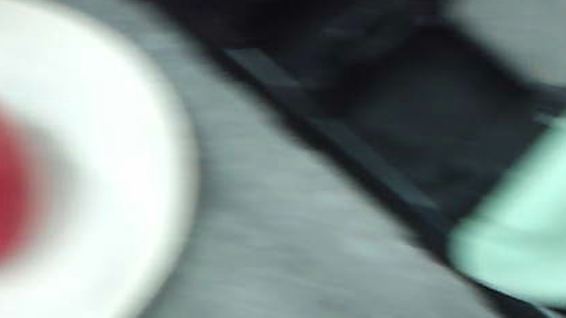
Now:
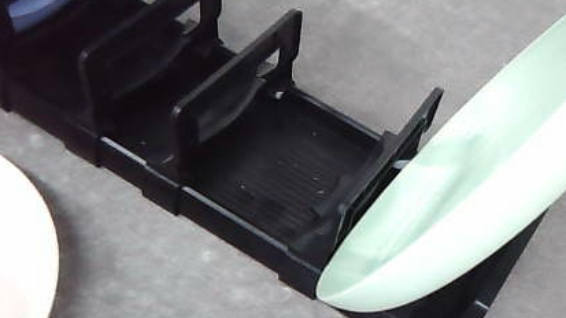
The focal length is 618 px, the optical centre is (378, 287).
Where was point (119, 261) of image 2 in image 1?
[241, 192]
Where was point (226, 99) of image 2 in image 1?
[375, 22]
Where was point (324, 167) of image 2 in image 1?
[466, 115]
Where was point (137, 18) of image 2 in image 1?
out of view
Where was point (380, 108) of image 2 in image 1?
[531, 52]
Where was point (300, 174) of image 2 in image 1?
[440, 119]
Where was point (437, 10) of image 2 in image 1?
out of view
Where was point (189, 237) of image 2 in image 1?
[314, 176]
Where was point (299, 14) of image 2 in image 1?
out of view
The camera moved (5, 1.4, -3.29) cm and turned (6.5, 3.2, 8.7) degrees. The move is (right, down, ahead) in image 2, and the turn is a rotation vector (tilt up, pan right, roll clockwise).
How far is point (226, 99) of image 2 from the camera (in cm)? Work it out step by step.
In image 1: (375, 22)
Lens distortion: small
With the camera's turn undone = (375, 22) rotated by (-6.5, -3.2, -8.7) degrees = (308, 106)
Disparity in x = 308 − 226 = 82 px
Pixels from centre = 308 − 378 = -70 px
Depth = (focal length × move right − pixels from centre × move ahead) / disparity = (618 × 5 − (-70) × (-3.29)) / 82 = (3090 − 230.3) / 82 = 2859.7 / 82 = 34.9 cm
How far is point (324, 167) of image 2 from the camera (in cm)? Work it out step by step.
In image 1: (466, 115)
Lens distortion: small
With the camera's turn undone = (466, 115) rotated by (-6.5, -3.2, -8.7) degrees = (408, 181)
Disparity in x = 408 − 324 = 84 px
Pixels from centre = 408 − 378 = 30 px
Depth = (focal length × move right − pixels from centre × move ahead) / disparity = (618 × 5 − 30 × (-3.29)) / 84 = (3090 − (-98.7)) / 84 = 3188.7 / 84 = 38.0 cm
